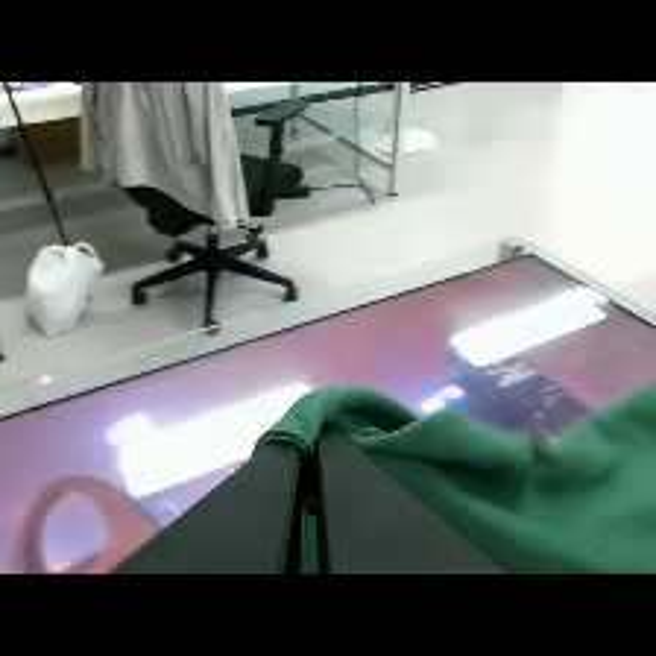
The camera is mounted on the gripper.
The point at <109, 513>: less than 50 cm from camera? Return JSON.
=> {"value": false}
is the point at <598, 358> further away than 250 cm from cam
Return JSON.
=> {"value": false}
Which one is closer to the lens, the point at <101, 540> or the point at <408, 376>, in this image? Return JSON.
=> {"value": "point at <101, 540>"}
